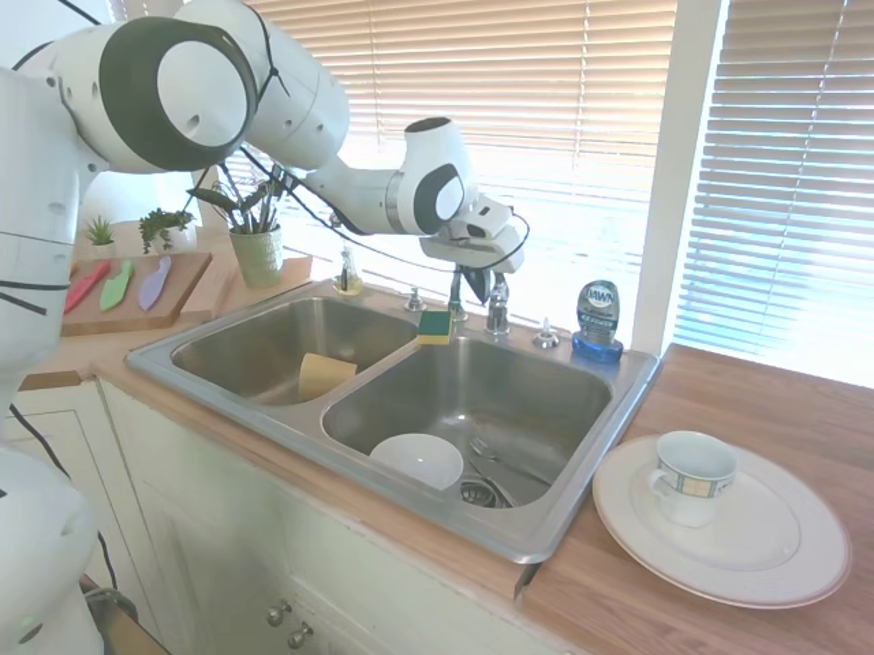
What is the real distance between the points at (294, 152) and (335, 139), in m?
0.04
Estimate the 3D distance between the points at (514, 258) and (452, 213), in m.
0.14
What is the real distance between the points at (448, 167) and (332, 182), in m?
0.16
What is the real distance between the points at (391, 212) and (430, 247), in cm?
21.8
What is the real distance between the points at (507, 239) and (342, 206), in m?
0.25
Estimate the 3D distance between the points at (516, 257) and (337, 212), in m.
0.28
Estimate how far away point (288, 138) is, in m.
0.52
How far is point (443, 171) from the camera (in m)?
0.73
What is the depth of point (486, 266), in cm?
87.6
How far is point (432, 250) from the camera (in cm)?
94.2
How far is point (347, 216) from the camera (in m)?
0.77
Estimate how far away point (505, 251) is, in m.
0.82
